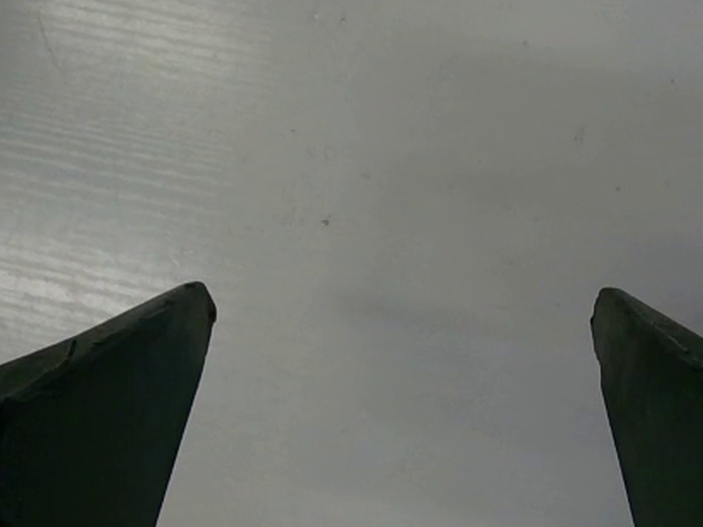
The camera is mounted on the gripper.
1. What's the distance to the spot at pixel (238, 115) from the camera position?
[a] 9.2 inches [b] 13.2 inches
a
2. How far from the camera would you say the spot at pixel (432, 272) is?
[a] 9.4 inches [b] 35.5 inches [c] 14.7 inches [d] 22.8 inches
a
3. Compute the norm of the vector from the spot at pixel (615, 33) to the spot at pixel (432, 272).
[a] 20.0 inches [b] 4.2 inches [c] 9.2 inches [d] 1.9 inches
b
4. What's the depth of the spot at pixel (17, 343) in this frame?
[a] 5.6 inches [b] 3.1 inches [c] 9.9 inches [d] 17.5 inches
c
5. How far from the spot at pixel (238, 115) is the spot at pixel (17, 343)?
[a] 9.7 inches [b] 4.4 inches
b
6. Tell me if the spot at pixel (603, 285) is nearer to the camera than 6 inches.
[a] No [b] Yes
a
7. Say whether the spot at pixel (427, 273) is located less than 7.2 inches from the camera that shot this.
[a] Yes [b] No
b
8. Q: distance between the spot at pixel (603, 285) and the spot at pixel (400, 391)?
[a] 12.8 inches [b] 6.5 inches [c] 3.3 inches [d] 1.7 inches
c
